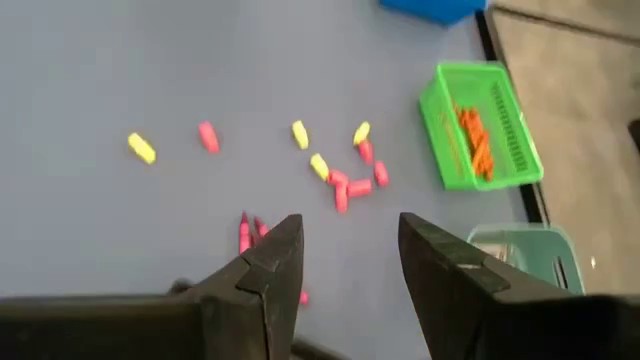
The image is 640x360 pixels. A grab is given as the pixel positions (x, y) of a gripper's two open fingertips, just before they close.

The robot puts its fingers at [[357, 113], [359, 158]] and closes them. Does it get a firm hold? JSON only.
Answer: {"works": false, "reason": "slips"}

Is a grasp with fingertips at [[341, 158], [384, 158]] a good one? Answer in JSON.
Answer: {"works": false, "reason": "slips"}

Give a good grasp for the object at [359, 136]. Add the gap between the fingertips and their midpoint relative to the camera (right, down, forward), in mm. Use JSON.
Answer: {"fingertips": [[347, 149], [371, 124]], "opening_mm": 49, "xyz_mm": [46, -49, 372]}

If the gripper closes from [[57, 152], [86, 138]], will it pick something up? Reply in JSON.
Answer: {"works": false, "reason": "misses"}

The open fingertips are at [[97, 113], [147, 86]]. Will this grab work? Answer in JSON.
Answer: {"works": false, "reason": "misses"}

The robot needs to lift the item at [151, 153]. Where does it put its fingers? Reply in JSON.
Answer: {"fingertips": [[124, 159], [158, 138]]}

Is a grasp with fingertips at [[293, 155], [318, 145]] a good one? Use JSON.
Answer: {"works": false, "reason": "slips"}

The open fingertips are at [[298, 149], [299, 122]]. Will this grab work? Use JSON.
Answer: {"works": false, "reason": "slips"}

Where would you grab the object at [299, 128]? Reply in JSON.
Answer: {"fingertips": [[285, 140], [311, 131]]}

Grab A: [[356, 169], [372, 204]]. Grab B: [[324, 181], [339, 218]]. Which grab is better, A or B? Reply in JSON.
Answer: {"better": "A", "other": "slips"}

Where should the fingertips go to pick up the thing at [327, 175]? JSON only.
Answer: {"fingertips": [[306, 175], [331, 161]]}

